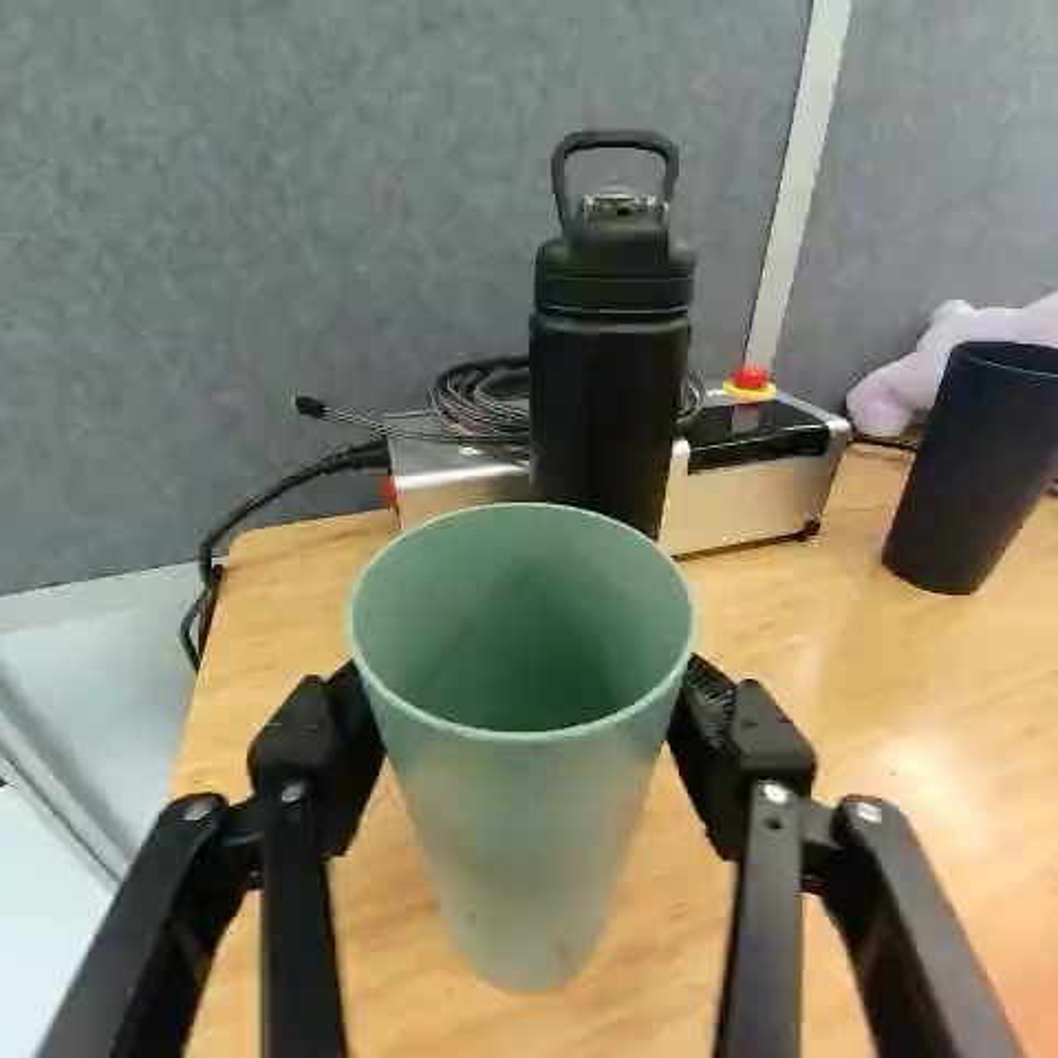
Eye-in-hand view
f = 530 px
more remote of the lilac plush toy at (1041, 329) and the black tumbler at (997, 466) = lilac plush toy
the black tumbler at (997, 466) actual length (millimetres) = 182
camera-to-silver control box at (743, 501) distance (millimetres) = 413
the black flask at (605, 408) or the pale green cup at (523, 752) in front = pale green cup
